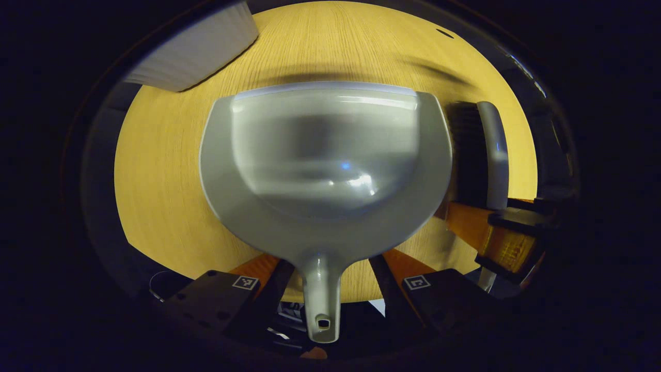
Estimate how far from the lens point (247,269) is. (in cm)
8.8 centimeters
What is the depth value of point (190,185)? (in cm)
12.7 centimeters
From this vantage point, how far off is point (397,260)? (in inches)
3.9 inches
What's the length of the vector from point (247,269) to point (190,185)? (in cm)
12.0 centimeters
